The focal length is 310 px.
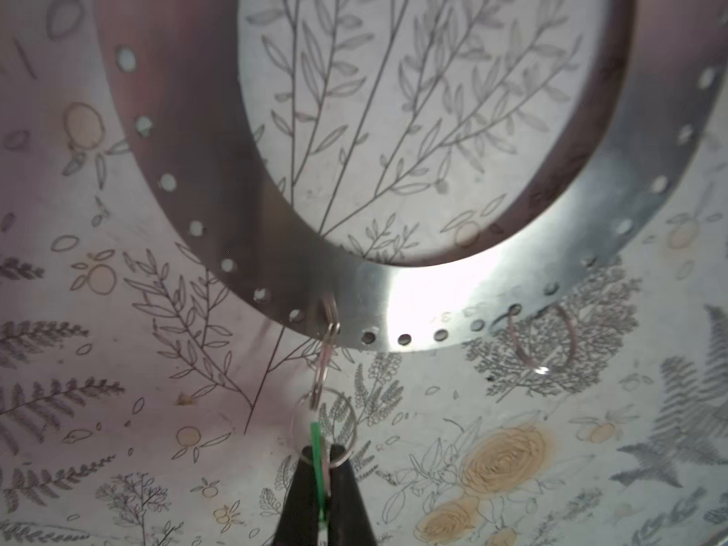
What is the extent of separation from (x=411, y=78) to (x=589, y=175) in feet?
0.188

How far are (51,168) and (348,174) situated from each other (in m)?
0.068

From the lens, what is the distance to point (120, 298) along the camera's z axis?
7.4 centimetres

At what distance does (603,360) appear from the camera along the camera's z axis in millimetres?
125

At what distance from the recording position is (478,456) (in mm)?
130

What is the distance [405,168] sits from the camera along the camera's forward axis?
81 mm

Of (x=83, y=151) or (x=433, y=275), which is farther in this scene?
(x=433, y=275)

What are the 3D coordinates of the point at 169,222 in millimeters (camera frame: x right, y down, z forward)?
(-49, -12, 71)

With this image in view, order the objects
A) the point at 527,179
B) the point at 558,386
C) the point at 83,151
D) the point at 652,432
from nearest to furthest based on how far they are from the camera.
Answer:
the point at 83,151, the point at 527,179, the point at 558,386, the point at 652,432

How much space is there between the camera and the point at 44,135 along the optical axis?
59mm

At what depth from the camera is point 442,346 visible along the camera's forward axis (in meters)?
0.105

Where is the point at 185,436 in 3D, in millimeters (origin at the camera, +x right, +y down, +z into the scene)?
(-61, 52, 95)

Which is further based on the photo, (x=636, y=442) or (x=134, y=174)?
(x=636, y=442)

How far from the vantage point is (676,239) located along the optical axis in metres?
0.110

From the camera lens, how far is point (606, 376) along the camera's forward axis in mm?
128

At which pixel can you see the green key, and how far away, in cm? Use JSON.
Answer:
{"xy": [316, 454], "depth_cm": 8.3}

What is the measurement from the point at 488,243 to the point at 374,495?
4.15 inches
